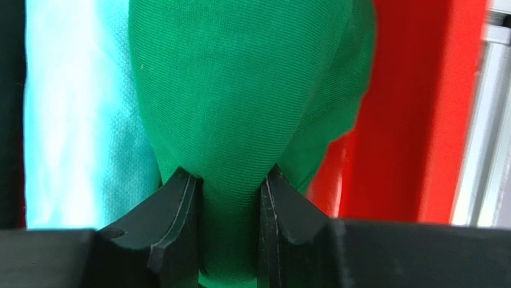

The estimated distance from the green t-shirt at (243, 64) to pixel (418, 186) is 0.08 metres.
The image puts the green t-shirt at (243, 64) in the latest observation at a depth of 0.10 metres.
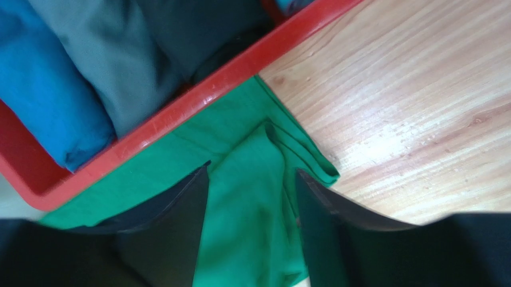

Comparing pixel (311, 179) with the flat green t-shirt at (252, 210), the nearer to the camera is pixel (311, 179).
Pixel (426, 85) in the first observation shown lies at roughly 0.14 metres from the camera.
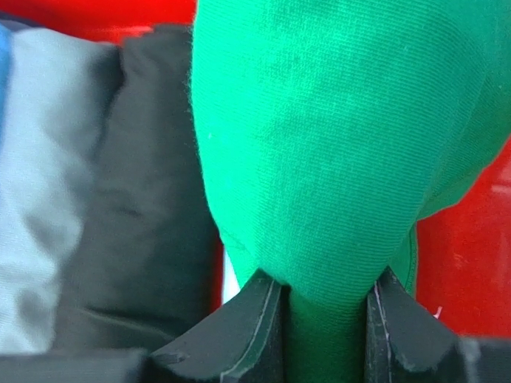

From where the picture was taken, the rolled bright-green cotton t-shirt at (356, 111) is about 0.09 metres away.
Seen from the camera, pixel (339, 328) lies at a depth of 0.11 metres.
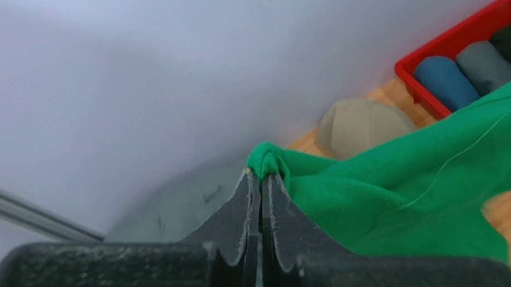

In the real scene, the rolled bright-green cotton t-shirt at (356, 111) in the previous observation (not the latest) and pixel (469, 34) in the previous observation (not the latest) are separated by 0.03 metres, point to point.
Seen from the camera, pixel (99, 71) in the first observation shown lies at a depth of 0.14 metres.
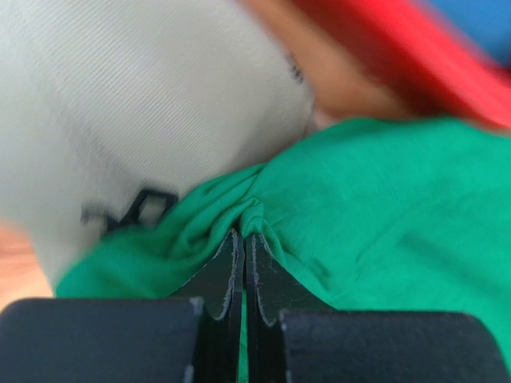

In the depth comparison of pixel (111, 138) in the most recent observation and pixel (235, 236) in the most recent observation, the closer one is pixel (235, 236) in the most recent observation.
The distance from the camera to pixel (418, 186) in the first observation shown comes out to 0.14 metres.
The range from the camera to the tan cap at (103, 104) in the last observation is 0.19 metres.
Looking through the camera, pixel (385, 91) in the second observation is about 0.21 metres away.
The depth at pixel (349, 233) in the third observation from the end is 0.10 metres.
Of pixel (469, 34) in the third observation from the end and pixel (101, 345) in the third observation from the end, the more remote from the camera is pixel (101, 345) in the third observation from the end.
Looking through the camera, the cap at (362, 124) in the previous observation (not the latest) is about 0.61 metres away.
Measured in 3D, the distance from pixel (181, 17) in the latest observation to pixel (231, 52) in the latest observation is 0.03 metres.
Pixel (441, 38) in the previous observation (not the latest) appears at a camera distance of 0.66 metres.
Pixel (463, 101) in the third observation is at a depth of 0.10 metres.
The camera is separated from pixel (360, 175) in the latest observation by 0.18 metres.
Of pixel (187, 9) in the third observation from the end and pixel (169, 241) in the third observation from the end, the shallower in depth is pixel (169, 241) in the third observation from the end.
